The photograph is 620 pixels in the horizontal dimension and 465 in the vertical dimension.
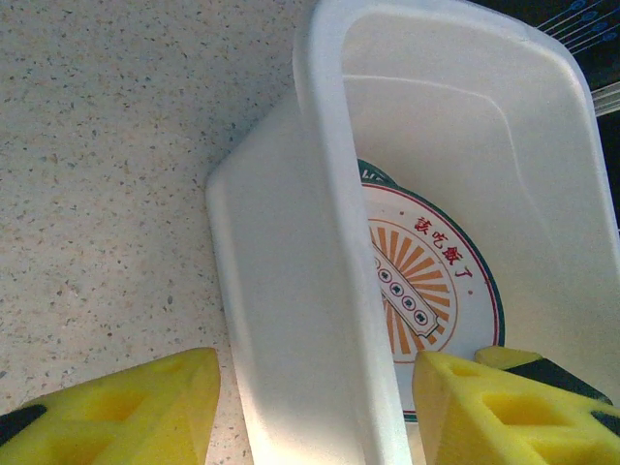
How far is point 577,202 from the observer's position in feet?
0.829

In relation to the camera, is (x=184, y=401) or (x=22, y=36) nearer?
(x=184, y=401)

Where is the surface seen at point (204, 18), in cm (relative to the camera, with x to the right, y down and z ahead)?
(-8.3, -16.8, 29.4)

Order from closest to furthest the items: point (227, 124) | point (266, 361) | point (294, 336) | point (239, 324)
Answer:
point (294, 336) → point (266, 361) → point (239, 324) → point (227, 124)

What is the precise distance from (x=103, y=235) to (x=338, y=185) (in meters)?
0.183

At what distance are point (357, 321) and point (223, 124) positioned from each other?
0.727 ft

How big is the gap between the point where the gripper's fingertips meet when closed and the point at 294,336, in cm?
9.1

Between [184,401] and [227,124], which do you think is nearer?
[184,401]

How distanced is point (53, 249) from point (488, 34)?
0.267 metres

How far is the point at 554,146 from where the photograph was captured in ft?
0.842

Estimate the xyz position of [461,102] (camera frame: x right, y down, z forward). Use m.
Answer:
(0.105, -0.090, 0.260)

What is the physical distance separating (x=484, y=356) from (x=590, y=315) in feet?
0.267

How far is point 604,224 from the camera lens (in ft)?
0.801

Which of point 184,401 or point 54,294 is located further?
point 54,294

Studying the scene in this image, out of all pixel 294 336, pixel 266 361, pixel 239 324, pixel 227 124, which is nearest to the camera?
pixel 294 336

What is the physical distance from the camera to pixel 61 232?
0.738ft

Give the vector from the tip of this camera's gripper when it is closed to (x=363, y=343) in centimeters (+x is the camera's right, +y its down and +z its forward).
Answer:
(1.6, 0.1, 2.5)

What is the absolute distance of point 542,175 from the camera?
266 millimetres

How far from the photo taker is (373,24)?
0.477 ft

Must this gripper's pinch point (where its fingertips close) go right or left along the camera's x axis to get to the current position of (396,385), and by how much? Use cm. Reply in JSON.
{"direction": "right", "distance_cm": 2.7}

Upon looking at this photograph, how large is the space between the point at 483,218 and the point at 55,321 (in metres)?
0.310

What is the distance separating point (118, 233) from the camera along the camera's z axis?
0.794ft

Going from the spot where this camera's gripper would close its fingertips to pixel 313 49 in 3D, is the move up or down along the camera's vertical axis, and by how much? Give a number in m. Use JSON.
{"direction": "up", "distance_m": 0.093}

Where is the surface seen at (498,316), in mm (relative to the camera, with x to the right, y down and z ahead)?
(144, 65, 287)

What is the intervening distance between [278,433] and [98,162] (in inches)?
7.92

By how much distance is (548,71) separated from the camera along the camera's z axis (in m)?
0.232

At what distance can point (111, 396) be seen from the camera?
0.230 ft
